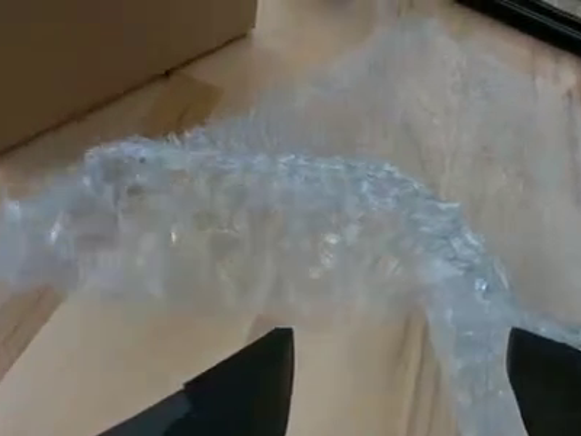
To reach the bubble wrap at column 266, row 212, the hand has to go left.
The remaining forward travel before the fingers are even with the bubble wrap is 20.9 centimeters.
